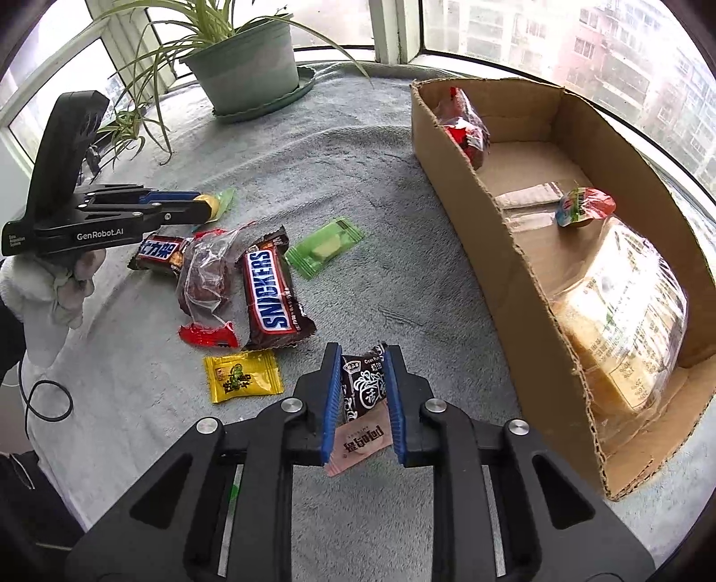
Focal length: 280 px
- foreground pick, the spot at (390, 179) vs the spot at (343, 471): the spot at (343, 471)
- the spot at (270, 418) camera range: 7 cm
- distance camera to the spot at (470, 232): 13 cm
